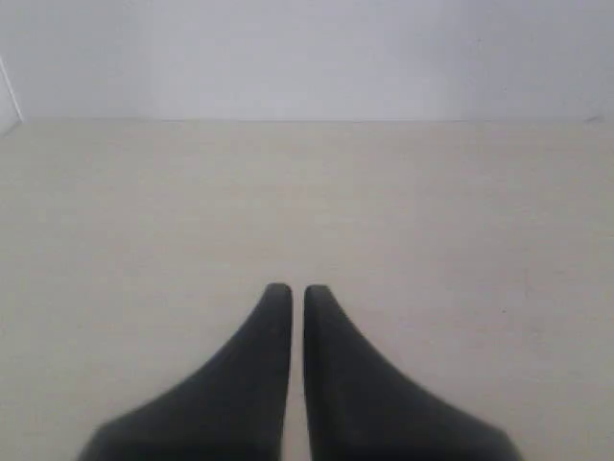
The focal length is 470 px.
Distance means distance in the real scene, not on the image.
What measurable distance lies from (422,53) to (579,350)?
0.374 meters

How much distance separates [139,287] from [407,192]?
10.77 inches

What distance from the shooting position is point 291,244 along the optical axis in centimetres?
42.4

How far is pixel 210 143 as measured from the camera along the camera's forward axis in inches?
23.25

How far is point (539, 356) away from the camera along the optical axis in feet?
1.050

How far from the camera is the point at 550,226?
1.437ft

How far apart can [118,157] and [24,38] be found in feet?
0.620

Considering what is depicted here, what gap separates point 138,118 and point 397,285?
43.9 centimetres

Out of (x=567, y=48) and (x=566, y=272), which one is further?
(x=567, y=48)

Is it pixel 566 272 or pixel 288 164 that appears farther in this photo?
pixel 288 164

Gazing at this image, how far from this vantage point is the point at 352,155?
0.559m

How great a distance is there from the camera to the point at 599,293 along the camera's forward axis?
0.367 meters

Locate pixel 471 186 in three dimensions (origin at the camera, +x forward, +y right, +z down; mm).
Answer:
(496, 174, -23)

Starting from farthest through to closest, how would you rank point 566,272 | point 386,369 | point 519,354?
point 566,272
point 519,354
point 386,369

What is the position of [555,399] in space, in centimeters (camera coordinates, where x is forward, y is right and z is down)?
(29.4, 15.5, 11.7)

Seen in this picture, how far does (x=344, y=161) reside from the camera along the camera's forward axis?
1.792ft

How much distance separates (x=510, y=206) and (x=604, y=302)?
129 mm

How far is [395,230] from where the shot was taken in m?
0.436

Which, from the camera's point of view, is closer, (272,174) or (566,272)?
(566,272)

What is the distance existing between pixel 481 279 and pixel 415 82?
0.974 ft

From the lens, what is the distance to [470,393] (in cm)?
29.9

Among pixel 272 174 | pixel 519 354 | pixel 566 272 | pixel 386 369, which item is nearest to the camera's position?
pixel 386 369

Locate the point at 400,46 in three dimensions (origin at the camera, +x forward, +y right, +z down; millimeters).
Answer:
(562, 113, -192)
